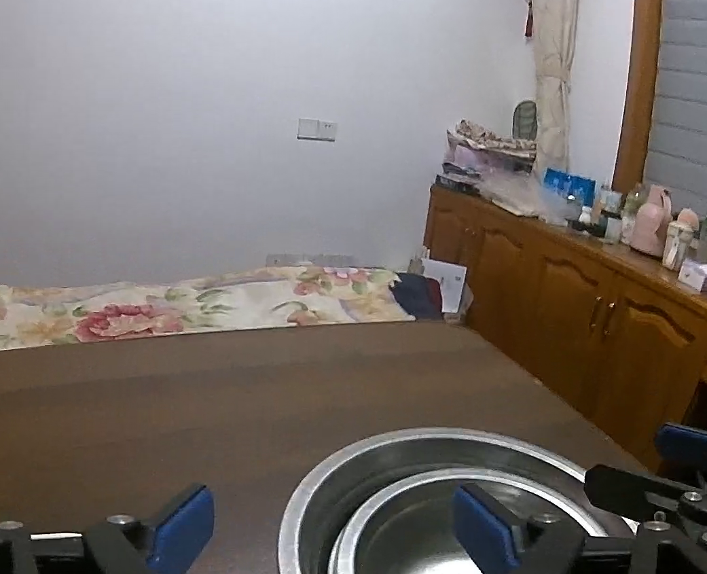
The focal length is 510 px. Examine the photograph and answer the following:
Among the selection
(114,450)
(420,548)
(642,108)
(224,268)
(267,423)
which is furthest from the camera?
(224,268)

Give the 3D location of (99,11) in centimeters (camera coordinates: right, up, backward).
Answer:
(-97.9, 115.6, -162.3)

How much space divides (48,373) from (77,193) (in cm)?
177.2

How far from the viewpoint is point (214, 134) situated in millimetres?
1994

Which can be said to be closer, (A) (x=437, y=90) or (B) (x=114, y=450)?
(B) (x=114, y=450)

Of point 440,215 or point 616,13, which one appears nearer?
point 616,13

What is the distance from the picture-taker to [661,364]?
1.208 metres

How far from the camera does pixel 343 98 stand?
2131 mm

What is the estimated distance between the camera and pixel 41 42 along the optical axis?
156.9 centimetres

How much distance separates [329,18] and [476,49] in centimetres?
73.7

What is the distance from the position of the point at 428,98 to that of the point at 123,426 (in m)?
2.235

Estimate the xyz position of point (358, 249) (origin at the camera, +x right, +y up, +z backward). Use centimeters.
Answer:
(2.3, 17.8, -239.9)

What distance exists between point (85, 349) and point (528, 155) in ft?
6.897

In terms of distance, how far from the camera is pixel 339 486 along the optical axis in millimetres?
211

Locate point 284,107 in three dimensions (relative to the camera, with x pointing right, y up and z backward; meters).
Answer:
(-0.283, 0.776, -2.058)

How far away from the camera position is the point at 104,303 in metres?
1.206

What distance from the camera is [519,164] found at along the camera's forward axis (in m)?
2.175

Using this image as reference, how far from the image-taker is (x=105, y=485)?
0.264m

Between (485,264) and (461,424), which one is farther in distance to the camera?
(485,264)

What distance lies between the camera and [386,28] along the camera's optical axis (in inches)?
81.83

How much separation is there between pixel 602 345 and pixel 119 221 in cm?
187.5

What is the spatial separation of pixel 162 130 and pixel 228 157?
30.6 cm

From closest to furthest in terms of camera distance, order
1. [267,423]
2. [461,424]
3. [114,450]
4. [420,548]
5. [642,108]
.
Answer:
[420,548], [114,450], [267,423], [461,424], [642,108]
